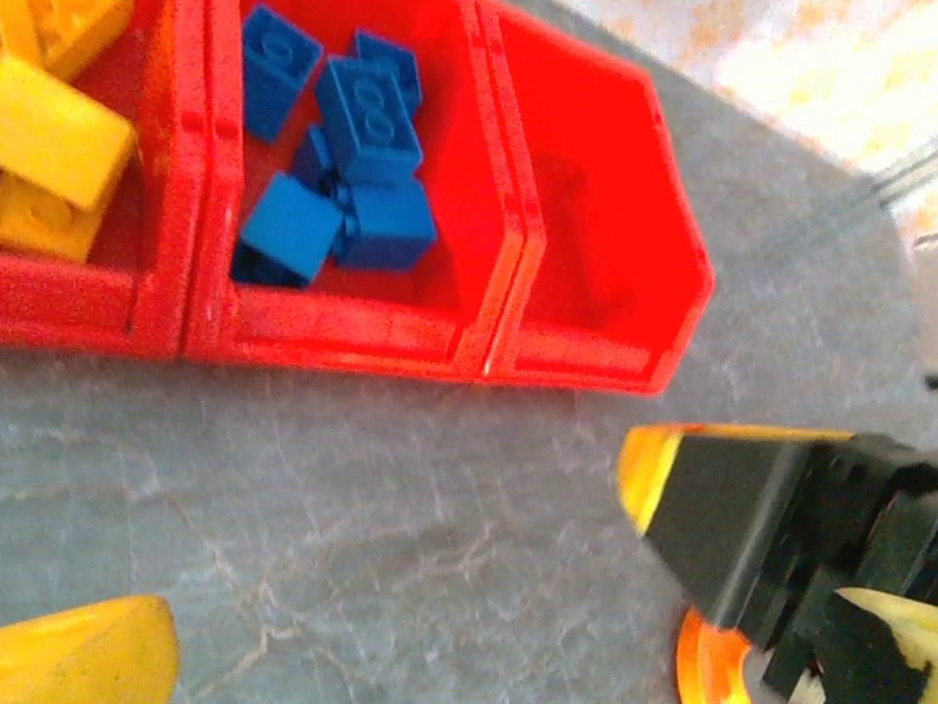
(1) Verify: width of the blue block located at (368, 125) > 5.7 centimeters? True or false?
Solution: false
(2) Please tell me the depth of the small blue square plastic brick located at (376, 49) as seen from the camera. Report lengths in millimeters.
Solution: about 312 millimeters
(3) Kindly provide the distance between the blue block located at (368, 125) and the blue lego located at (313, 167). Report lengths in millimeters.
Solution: about 30 millimeters
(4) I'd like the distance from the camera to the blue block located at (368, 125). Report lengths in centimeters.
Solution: about 27.7 centimeters
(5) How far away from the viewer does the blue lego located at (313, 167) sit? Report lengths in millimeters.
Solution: about 284 millimeters
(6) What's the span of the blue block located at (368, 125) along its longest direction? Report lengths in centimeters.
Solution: about 5.4 centimeters
